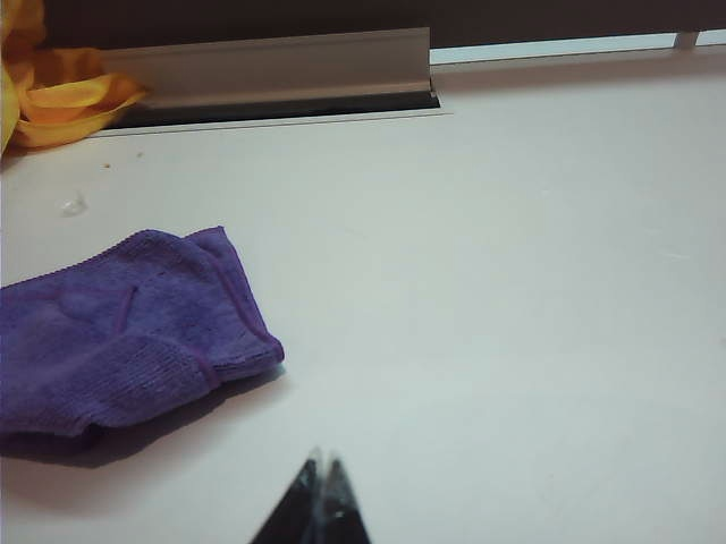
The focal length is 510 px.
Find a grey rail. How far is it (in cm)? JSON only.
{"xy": [271, 68], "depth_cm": 58.0}
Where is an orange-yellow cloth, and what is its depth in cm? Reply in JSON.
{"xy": [50, 92], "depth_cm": 50.9}
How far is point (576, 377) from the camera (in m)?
0.251
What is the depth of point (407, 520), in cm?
20.2
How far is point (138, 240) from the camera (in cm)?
32.5
